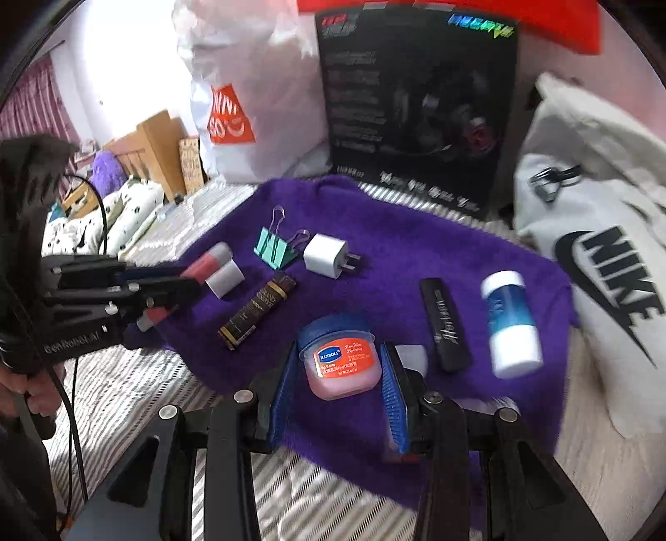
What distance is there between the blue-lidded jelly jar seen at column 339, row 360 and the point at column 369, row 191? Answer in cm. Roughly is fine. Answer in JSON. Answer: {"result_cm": 25}
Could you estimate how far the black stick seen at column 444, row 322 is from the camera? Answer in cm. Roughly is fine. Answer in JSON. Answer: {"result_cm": 17}
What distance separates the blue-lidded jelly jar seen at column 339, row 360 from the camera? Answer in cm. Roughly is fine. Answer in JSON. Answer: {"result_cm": 11}
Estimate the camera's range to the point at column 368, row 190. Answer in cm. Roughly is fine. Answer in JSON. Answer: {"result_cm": 31}
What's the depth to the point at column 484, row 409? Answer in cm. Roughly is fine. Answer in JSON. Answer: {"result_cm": 11}
